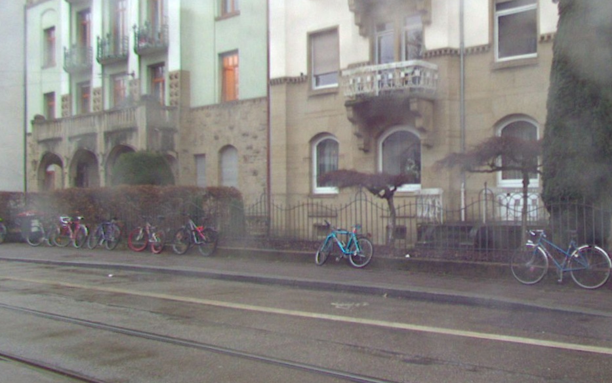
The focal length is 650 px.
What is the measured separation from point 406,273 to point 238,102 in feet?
48.6

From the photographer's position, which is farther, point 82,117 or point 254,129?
point 82,117

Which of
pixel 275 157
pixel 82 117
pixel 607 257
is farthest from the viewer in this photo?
pixel 82 117

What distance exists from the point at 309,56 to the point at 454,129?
687 cm

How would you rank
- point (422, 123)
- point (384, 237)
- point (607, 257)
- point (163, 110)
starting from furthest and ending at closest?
point (163, 110), point (384, 237), point (422, 123), point (607, 257)

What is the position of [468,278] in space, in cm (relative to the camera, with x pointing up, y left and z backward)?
(-158, -305, -1201)

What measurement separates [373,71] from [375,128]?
209cm

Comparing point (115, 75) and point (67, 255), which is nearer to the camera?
point (67, 255)

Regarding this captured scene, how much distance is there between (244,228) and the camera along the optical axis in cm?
2143

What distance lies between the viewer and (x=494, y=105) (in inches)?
725

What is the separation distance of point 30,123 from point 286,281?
30254mm

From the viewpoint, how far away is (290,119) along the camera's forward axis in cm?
2403

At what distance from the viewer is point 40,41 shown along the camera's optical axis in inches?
1486

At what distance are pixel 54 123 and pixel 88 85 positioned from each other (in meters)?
2.94

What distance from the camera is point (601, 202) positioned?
10963 mm

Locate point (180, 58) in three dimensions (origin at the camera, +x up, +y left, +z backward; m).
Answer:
(5.36, 5.14, -28.03)

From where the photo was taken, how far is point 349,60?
73.0 feet

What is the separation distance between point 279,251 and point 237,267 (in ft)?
4.69

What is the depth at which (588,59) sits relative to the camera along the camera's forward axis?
11.0 metres

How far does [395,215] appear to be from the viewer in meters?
17.6

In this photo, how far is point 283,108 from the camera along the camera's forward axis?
2410cm

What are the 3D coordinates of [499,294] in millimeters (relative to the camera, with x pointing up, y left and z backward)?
(-1614, -3119, -10269)

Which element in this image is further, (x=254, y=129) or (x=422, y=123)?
(x=254, y=129)
